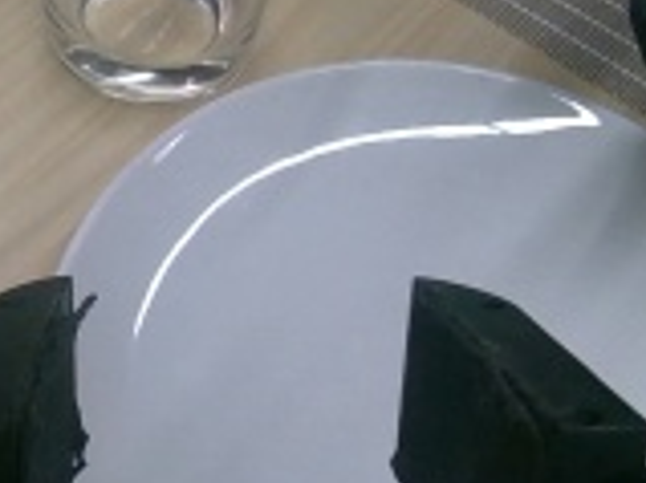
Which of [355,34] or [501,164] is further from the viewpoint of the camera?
[355,34]

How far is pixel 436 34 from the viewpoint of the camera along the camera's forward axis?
0.303m

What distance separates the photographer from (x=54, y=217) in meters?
0.235

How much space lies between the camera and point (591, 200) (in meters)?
0.264

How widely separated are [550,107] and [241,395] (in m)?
0.122

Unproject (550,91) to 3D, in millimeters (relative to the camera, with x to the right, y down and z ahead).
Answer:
(62, -41, 265)

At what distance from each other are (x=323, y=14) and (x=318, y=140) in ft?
0.215

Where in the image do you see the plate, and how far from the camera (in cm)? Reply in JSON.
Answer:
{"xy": [448, 209], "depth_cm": 25.6}

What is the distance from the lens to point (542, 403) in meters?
0.079

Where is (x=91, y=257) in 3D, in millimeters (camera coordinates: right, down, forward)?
(-56, 4, 207)

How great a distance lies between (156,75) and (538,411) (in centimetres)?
19.6

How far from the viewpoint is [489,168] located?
0.861 ft

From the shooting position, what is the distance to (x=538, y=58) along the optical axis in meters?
0.307

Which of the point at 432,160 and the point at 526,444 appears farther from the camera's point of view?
the point at 432,160

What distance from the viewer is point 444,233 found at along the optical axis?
253 millimetres

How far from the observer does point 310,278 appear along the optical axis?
0.236 meters

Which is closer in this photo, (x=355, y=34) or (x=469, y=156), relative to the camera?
(x=469, y=156)

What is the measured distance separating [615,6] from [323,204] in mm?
145
